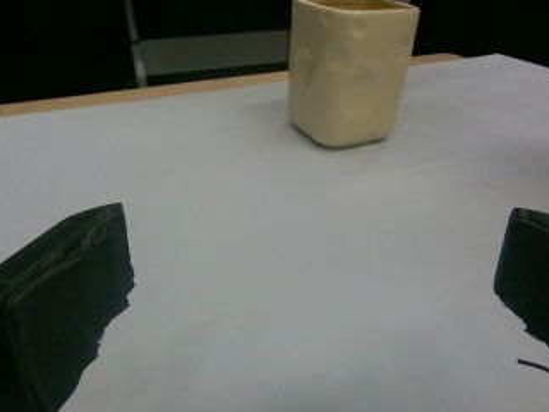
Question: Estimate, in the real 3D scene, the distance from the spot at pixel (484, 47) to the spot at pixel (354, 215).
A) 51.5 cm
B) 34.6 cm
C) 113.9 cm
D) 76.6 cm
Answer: C) 113.9 cm

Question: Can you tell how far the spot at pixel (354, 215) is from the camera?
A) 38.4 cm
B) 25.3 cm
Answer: B) 25.3 cm

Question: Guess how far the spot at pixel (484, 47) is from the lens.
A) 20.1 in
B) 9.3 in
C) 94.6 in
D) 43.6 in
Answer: D) 43.6 in

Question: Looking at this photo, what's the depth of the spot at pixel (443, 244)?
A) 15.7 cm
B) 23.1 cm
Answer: B) 23.1 cm

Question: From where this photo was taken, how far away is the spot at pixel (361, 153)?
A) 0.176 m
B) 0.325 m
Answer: B) 0.325 m

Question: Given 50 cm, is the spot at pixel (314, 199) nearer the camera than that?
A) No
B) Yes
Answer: B) Yes

